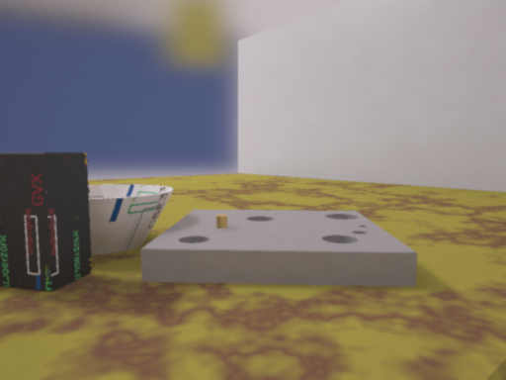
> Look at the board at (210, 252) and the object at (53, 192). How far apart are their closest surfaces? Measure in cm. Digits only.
3.3
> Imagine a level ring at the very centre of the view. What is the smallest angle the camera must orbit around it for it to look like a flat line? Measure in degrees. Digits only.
6
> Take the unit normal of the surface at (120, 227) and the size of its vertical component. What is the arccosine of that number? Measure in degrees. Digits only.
59
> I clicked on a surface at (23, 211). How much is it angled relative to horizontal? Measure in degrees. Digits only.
90
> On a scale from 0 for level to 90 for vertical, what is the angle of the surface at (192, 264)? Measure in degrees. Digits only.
90
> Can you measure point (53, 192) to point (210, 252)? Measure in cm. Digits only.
8.3
